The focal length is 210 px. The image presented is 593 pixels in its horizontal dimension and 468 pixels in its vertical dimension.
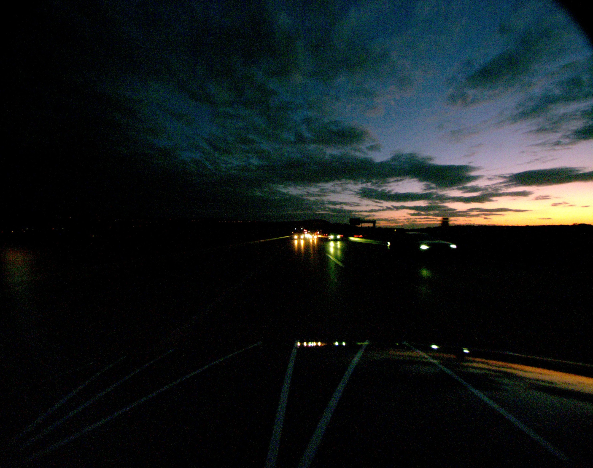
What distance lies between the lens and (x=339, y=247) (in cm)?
2316

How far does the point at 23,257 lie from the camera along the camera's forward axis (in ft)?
67.7

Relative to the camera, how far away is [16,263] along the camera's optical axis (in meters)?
19.3

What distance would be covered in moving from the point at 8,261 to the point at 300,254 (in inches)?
1070

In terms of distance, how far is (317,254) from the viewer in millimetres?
16538

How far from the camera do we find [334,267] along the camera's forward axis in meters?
9.99

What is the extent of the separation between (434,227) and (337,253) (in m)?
39.1

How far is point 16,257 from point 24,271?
8.55m

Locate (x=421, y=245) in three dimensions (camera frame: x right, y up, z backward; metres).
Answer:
(7.84, -0.59, -13.17)

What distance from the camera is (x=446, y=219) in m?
43.9

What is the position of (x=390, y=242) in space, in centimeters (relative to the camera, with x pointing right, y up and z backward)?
(659, -43, -1480)

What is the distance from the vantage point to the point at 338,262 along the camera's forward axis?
38.6 feet

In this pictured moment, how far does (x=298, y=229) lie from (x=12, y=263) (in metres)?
53.6

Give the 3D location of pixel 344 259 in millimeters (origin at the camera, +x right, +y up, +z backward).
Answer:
(2906, -1408, -12979)

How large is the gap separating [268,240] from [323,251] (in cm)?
2313

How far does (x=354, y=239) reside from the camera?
38.8m

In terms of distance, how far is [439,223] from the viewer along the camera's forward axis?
44.3 m
